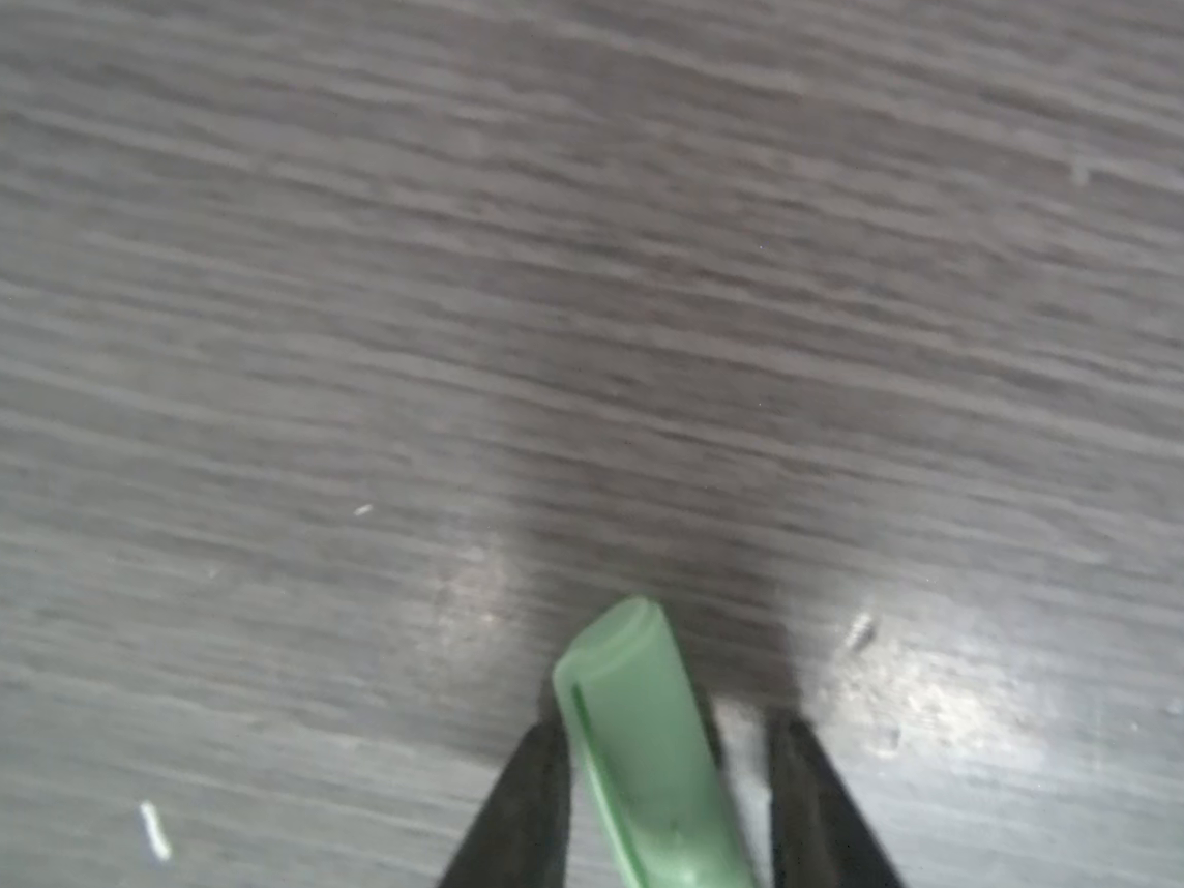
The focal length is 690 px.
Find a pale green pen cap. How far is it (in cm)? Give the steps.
Pixel: (619, 672)
Edge pixels: (609, 840), (729, 796)
Size in the image = sqrt((729 - 609)^2 + (840 - 796)^2) = 128 px
Actual size ≈ 1.6 cm
Distance = focal length * actual size / size in the image = 690 * 1.6 / 128 = 8.6 cm
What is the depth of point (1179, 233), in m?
0.076
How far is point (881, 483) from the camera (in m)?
0.084
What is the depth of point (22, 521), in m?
0.089
